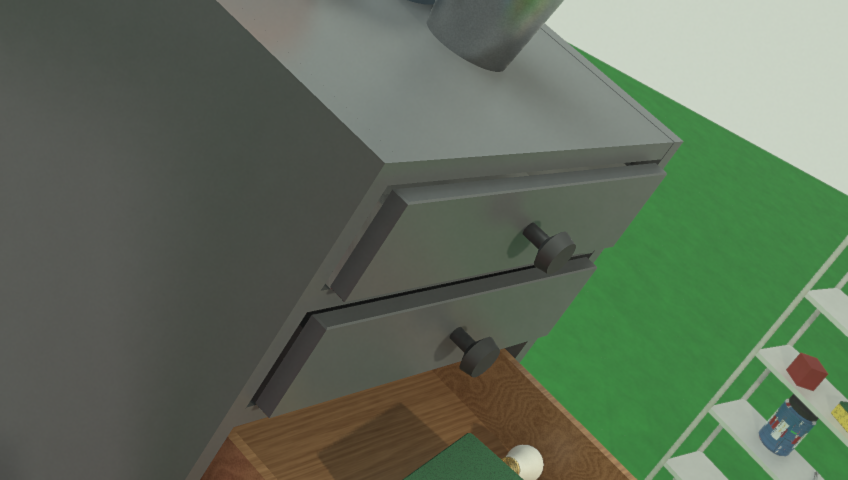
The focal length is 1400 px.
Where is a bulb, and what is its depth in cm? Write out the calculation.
Pixel: (525, 461)
Edge pixels: (513, 449), (540, 473)
Size in pixels = √((540 − 513)² + (473 − 449)²) = 36 px
Real size ≈ 2.6 cm
Distance = focal length × real size / size in pixels = 1400 × 2.6 / 36 = 101.1 cm
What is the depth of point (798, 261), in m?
5.045
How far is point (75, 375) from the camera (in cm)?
80.6
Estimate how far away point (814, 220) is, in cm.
557.1
